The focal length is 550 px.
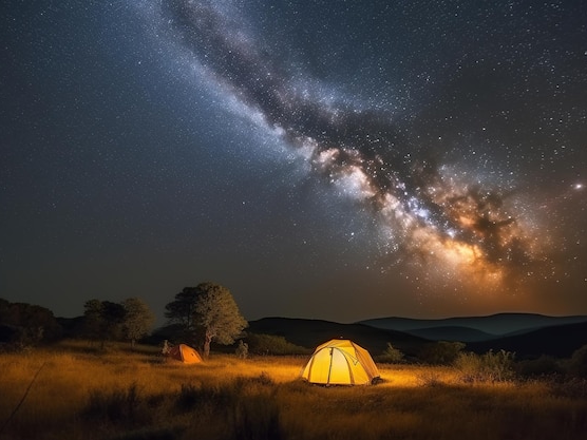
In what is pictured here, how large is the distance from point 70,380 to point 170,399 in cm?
479

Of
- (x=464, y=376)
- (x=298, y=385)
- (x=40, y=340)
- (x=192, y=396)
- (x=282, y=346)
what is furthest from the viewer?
(x=282, y=346)

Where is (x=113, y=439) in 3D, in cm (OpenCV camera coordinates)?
(-273, 333, 824)

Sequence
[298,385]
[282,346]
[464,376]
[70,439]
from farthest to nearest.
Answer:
[282,346] > [464,376] > [298,385] > [70,439]

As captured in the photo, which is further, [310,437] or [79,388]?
[79,388]

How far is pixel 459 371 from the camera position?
87.7 feet

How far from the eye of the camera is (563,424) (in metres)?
11.6

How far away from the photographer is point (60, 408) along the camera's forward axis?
11.7 m

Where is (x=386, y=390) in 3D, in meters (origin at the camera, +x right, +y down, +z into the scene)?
(3.18, 5.84, 18.68)

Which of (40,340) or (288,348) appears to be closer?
(40,340)

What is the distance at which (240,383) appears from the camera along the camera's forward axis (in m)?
16.5

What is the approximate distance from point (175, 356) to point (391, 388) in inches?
593

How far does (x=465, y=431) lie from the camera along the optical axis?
1087 cm

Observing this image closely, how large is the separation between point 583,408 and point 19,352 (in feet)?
75.0

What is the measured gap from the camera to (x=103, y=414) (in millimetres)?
11118

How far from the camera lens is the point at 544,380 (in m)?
22.4

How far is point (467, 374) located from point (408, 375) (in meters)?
3.68

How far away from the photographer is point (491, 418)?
12121 mm

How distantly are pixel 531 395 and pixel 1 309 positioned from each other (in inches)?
1548

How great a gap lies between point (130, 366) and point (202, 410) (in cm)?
1364

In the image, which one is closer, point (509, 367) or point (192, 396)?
point (192, 396)

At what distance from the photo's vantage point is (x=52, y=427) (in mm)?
10071

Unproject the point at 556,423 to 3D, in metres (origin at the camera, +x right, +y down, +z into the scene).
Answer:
(5.56, 4.31, 11.61)
